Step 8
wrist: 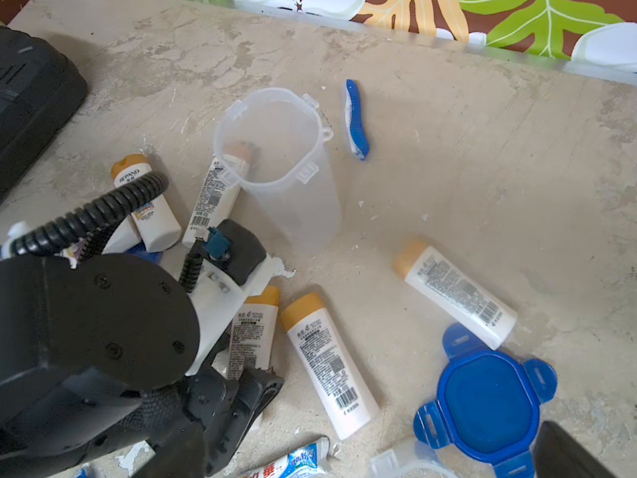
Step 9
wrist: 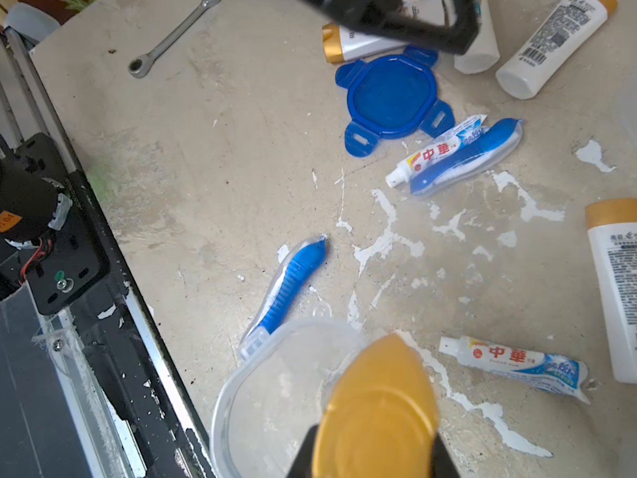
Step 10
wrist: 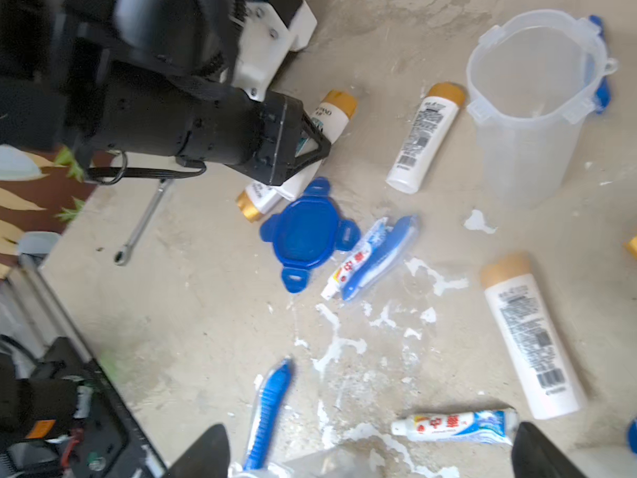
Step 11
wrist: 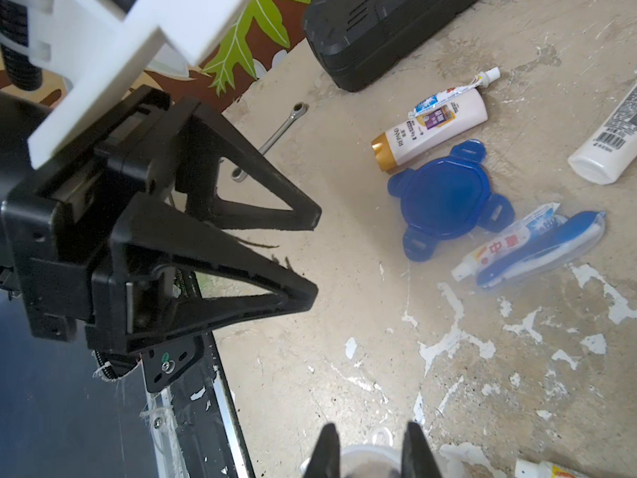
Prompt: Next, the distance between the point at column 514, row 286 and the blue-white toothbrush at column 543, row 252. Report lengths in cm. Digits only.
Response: 3.4

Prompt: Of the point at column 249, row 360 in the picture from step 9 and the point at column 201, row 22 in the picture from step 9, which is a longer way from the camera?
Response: point at column 201, row 22 in the picture from step 9

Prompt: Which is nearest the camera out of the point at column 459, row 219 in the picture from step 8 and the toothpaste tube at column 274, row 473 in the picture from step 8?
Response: toothpaste tube at column 274, row 473 in the picture from step 8

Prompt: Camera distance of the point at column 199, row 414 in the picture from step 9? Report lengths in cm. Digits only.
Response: 30.5

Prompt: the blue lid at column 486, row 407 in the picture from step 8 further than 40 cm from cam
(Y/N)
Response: N

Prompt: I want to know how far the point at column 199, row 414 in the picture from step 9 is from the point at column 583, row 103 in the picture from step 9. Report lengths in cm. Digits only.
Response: 40.7

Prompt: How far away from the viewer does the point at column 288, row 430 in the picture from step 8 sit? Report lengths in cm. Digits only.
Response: 32.4

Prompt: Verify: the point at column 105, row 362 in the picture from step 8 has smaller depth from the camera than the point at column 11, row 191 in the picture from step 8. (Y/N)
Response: Y

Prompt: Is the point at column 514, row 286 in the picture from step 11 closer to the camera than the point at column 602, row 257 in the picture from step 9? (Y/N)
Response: N

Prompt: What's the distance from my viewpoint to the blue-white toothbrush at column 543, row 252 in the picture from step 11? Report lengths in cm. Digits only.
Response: 25.4

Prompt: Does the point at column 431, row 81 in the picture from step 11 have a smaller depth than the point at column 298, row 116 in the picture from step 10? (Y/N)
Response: N

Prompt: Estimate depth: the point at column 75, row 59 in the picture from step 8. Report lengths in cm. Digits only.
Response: 56.2

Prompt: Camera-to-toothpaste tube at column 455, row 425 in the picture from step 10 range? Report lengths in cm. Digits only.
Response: 27.1

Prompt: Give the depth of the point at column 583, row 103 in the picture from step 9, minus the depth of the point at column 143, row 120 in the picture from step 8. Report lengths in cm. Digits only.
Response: -21.5

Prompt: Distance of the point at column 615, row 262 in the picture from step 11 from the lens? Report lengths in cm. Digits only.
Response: 23.8

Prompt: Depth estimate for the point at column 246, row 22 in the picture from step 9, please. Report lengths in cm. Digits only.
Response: 42.5

